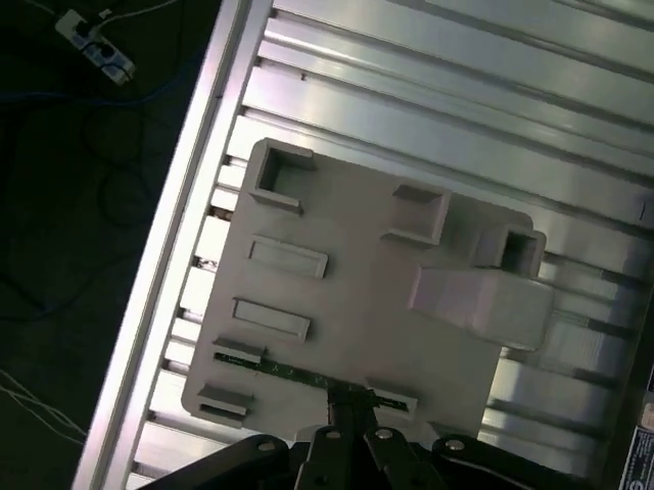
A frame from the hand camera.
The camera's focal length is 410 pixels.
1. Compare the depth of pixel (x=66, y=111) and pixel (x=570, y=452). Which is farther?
pixel (x=66, y=111)
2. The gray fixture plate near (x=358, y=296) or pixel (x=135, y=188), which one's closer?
gray fixture plate near (x=358, y=296)
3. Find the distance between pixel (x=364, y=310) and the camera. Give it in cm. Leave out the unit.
29.6
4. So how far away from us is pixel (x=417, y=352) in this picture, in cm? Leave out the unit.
29.7
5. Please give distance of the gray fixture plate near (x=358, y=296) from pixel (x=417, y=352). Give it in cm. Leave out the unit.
6.0
